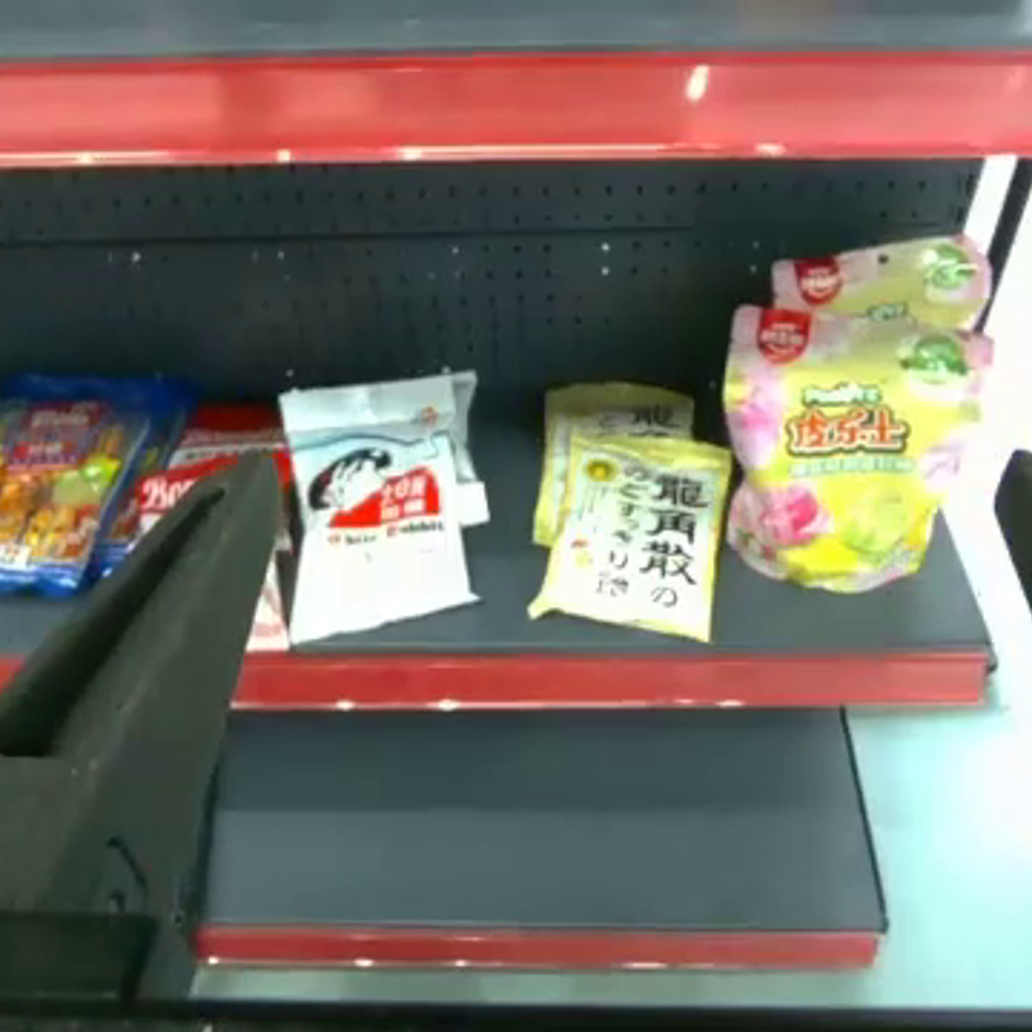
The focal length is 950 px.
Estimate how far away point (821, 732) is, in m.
1.111
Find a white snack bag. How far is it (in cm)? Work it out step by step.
Position in the image: (382, 571)
Edge pixels: (303, 513), (466, 502)
Apparent size = sqrt((466 - 303)^2 + (513 - 502)^2) = 163 px
True size ≈ 12.6 cm
Distance from the camera = focal length * true size / apparent size = 950 * 12.6 / 163 = 73.4 cm
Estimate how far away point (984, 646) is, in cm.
69.6
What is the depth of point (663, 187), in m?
0.752
